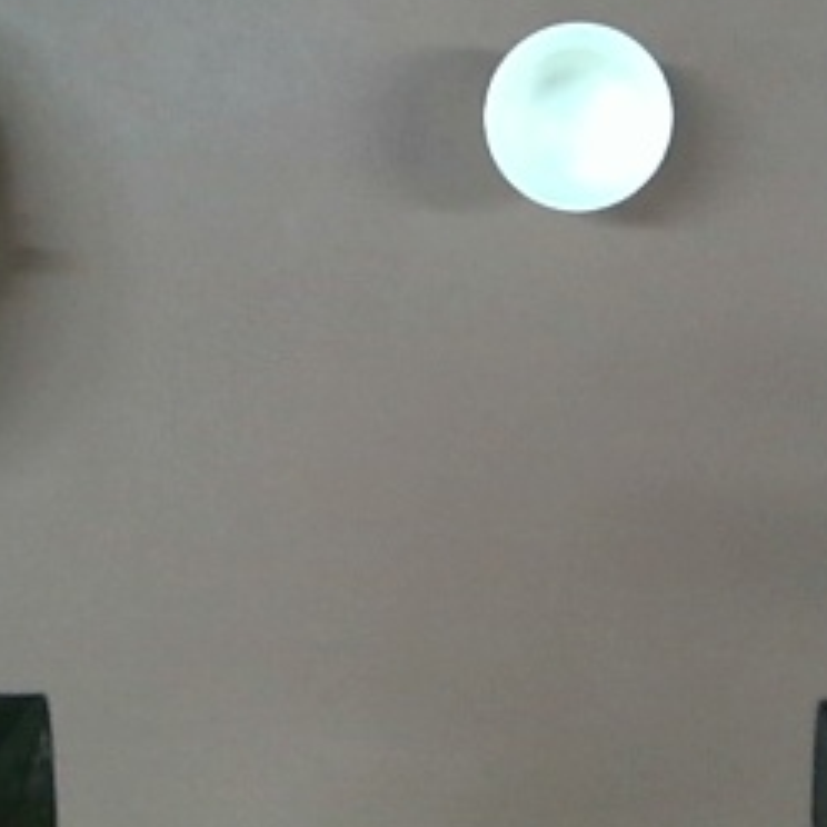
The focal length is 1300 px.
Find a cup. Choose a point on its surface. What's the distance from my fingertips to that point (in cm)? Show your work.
Where the fingertips would meet: pixel (433, 770), depth ≈ 16.4 cm
Cup: pixel (581, 118), depth ≈ 55.3 cm
Ahead = object depth - fingertip depth = 55.3 - 16.4 = 38.9 cm
Right of the fingertips ≈ 3.9 cm
Down from the fingertips ≈ -13.2 cm
Straight-line distance = sqrt(ahead^2 + right^2 + down^2) = sqrt(38.9^2 + 3.9^2 + (-13.2)^2) = 41.3 cm
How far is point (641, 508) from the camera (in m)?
0.628
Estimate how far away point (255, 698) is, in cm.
63.8
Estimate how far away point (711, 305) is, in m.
0.620
